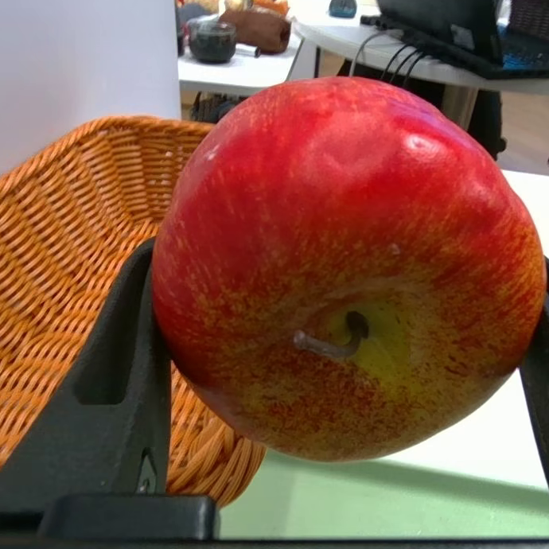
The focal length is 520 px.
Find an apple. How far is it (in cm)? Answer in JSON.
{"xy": [350, 271], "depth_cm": 8.1}
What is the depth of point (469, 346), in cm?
9.3
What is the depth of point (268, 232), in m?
0.078
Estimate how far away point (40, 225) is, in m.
0.326
